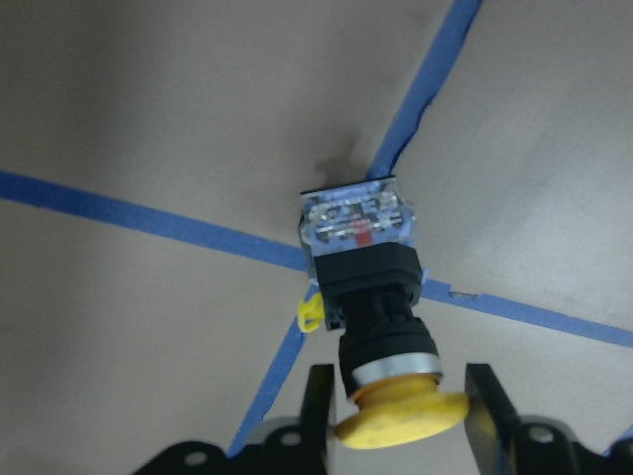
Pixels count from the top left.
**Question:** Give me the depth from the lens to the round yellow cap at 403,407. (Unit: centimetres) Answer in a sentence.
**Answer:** The camera sees the round yellow cap at 403,407 at a depth of 13.1 centimetres.

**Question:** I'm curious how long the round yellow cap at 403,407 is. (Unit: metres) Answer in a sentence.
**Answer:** The actual length of the round yellow cap at 403,407 is close to 0.034 metres.

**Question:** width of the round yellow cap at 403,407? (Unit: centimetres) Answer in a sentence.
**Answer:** The round yellow cap at 403,407 has a width of 1.8 centimetres.

